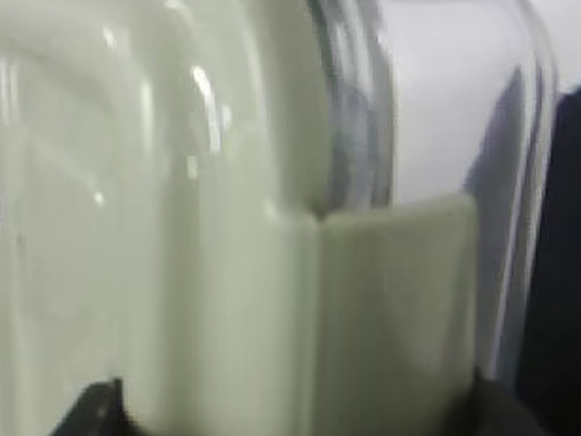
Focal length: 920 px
Distance of the spot at [311, 384] from the lens? Roughly is fine.
=> Around 9 cm.
How far off is the spot at [388, 367] from whoever took this picture? Roughly is fine.
=> 9 cm from the camera.
The spot at [326, 318] and the spot at [463, 393]: which of them is farther from the lens?
=> It's the spot at [463, 393].
which one is more distant the spot at [183, 359] or the spot at [36, 258]
=> The farther one is the spot at [36, 258].
Tell me how far it is between the spot at [463, 393] and the lunch box at pixel [183, 256]. Roughly is fine.
=> About 4 cm apart.
camera to the lunch box at pixel [183, 256] distance pls
Roughly is fine.
=> 9 cm, roughly.
Find the depth of the spot at [188, 186]. Roughly is fine.
=> That's 9 cm.
